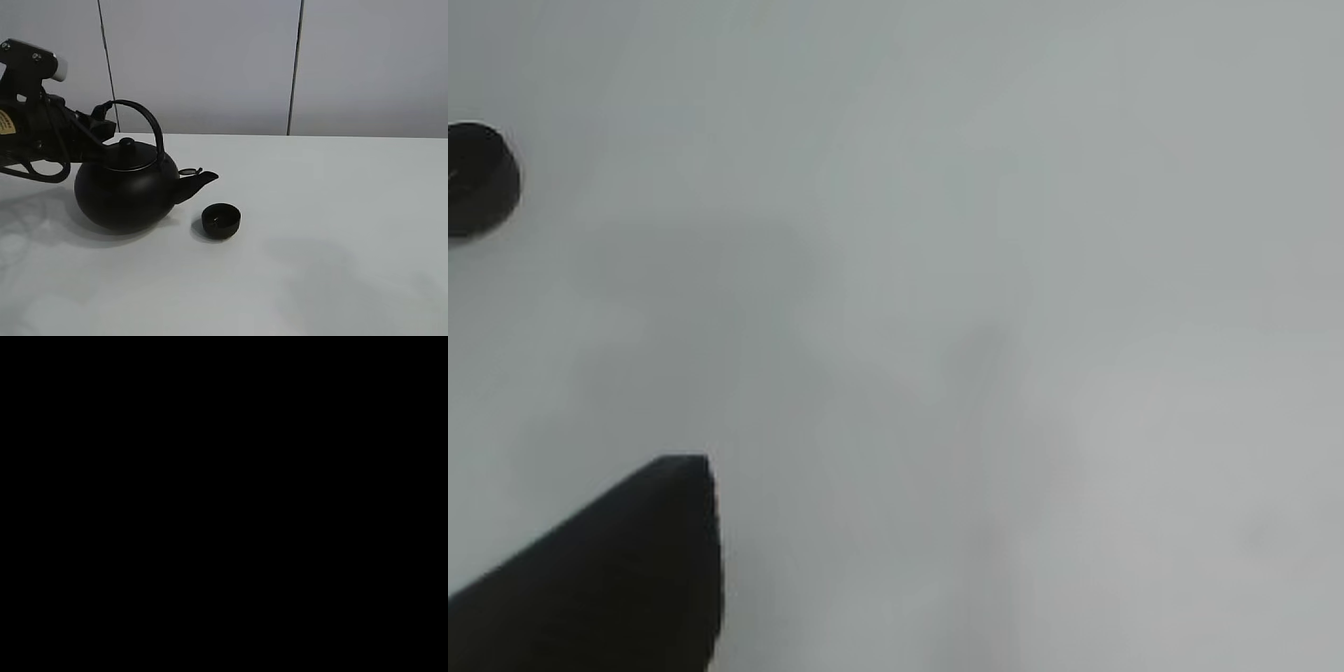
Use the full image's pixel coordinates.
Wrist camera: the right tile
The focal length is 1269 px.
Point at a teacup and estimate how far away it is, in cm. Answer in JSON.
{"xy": [450, 181], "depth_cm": 42.7}
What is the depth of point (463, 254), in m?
0.422
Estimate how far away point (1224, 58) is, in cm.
46.9
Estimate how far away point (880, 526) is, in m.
0.359
